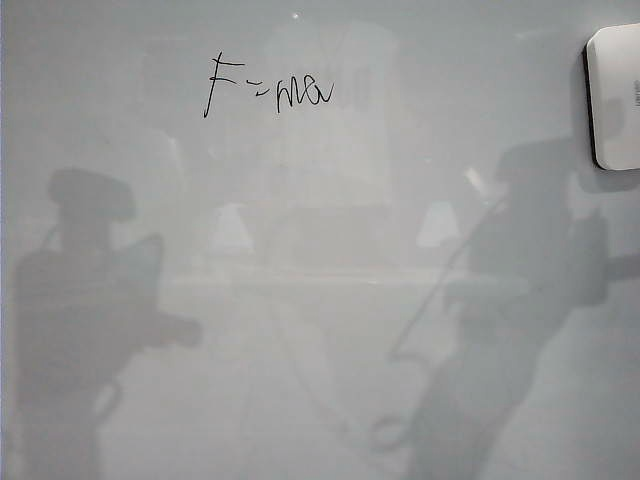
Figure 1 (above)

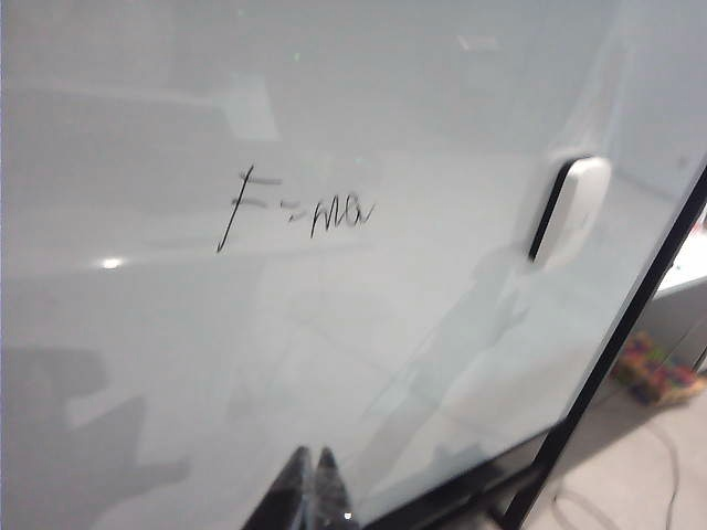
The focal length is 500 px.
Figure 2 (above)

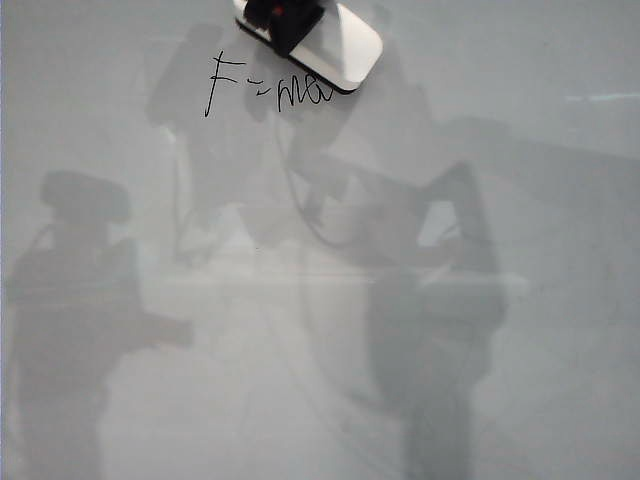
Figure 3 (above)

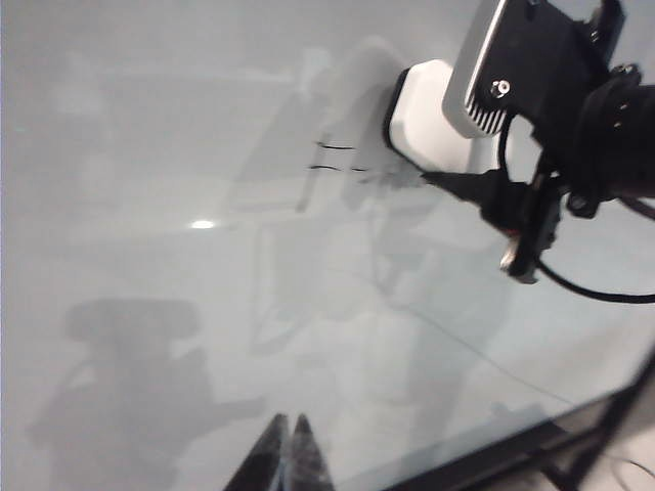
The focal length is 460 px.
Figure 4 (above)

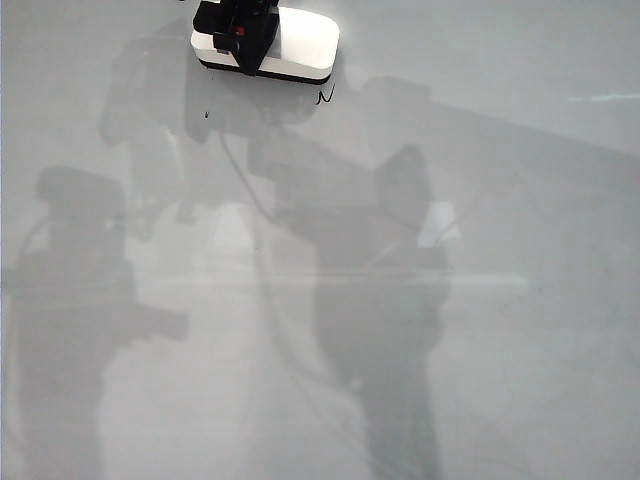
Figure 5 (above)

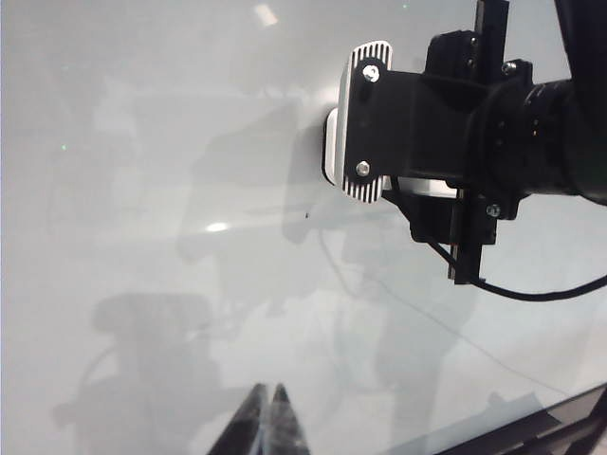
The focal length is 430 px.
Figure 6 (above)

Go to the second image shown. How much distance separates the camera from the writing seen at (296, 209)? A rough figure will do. The writing seen at (296, 209) appears at a camera distance of 336 millimeters.
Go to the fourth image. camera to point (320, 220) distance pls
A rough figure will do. The distance from the camera to point (320, 220) is 340 millimeters.
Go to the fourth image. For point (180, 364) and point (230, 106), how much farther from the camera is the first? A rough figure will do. Seen from the camera, point (180, 364) lies further off than point (230, 106) by about 68 millimeters.
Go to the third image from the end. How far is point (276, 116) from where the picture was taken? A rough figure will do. Point (276, 116) has a depth from the camera of 289 millimeters.
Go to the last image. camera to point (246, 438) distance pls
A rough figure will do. The estimated depth of point (246, 438) from the camera is 80 millimeters.
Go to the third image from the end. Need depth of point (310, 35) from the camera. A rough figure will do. Along the camera's viewing axis, point (310, 35) is 276 millimeters out.
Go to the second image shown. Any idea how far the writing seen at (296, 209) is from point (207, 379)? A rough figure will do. A string stretched from the writing seen at (296, 209) to point (207, 379) would measure 136 millimeters.
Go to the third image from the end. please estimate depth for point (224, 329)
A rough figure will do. Point (224, 329) appears at a camera distance of 346 millimeters.
